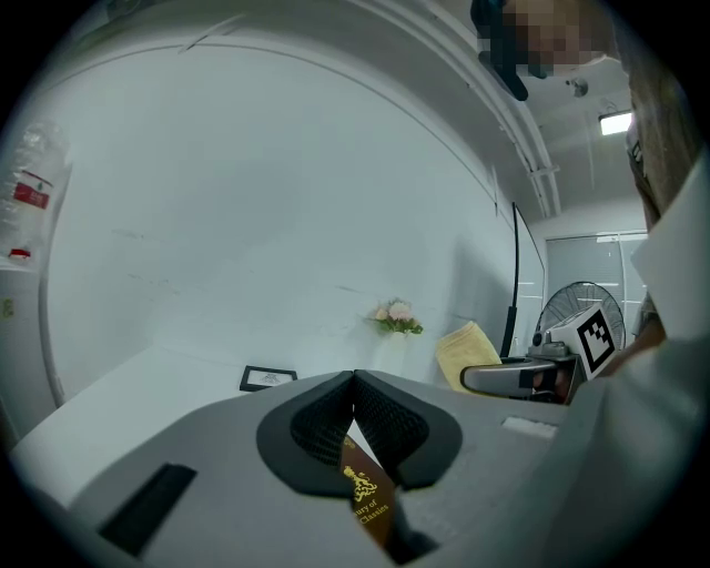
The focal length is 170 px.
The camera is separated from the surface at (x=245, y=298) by 43.5 cm.
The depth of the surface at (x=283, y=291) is 48.3 cm.
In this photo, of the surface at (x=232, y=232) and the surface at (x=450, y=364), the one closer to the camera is the surface at (x=450, y=364).
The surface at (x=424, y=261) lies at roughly 74.4 cm from the camera.
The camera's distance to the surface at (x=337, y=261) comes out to 56.0 cm.
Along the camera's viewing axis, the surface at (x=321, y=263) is 53.5 cm out.
